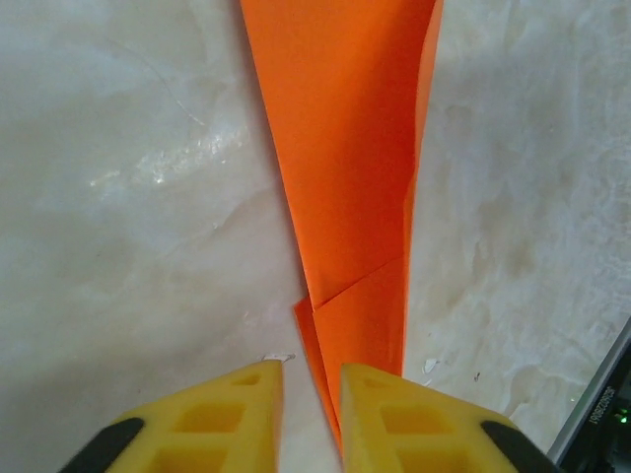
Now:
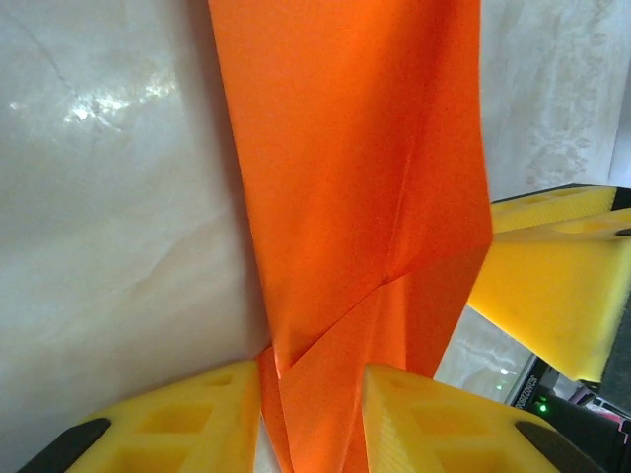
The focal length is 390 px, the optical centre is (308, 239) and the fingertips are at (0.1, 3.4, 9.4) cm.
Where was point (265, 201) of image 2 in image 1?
[294, 171]
